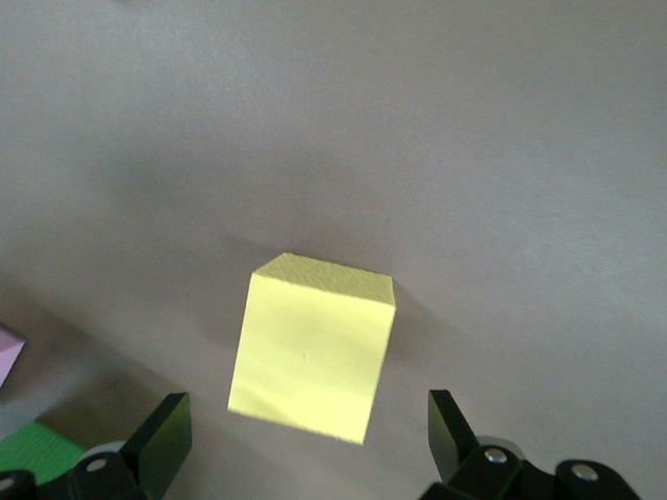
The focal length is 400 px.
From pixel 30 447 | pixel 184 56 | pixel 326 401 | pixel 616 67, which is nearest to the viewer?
pixel 326 401

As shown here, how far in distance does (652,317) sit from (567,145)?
0.099m

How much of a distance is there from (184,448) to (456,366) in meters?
0.143

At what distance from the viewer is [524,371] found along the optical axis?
0.216 m

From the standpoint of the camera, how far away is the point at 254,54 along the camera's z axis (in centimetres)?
21.0

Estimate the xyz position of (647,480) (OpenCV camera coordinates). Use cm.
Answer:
(16.8, 12.3, 21.6)

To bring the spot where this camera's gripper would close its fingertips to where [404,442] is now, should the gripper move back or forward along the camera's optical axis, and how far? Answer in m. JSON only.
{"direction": "forward", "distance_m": 0.065}

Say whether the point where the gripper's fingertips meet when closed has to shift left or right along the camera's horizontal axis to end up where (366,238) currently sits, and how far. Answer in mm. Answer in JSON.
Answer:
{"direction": "right", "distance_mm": 27}

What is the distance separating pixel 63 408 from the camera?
25.0 cm

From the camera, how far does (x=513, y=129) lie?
0.659ft

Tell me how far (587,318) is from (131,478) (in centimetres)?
21.3

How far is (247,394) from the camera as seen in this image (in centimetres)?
17.0

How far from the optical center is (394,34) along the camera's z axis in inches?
7.92

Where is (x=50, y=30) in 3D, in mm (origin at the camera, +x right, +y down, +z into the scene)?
(-158, -123, 222)

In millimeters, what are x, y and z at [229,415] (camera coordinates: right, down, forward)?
(-63, 97, 237)

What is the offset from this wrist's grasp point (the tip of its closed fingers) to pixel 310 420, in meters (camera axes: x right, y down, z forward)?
(0.000, 0.011, 0.005)

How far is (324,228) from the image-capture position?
217 mm

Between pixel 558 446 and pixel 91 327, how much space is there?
0.277 m

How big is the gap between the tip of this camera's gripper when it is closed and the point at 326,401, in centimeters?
0.8

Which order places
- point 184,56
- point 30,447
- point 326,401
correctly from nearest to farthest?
point 326,401 → point 184,56 → point 30,447

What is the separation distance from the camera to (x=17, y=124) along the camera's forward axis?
0.231 meters

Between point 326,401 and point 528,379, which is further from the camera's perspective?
point 528,379

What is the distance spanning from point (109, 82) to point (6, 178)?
0.286ft

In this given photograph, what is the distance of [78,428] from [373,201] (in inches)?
9.08

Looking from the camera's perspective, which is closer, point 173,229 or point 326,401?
point 326,401

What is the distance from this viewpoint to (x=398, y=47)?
0.202 metres

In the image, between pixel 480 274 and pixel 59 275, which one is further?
pixel 59 275
